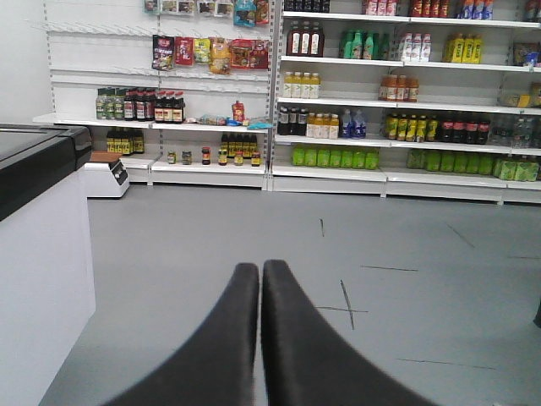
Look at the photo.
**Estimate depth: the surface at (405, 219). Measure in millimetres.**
Roughly 2796 millimetres.

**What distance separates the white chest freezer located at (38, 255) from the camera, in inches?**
Depth: 31.7 inches.

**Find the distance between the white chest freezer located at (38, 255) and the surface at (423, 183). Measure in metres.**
~2.886 metres

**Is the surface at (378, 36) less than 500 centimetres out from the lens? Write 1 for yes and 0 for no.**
1

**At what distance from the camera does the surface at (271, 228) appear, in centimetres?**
Depth: 252.0 centimetres.

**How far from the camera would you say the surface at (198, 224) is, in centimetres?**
Roughly 252.1 centimetres from the viewpoint.

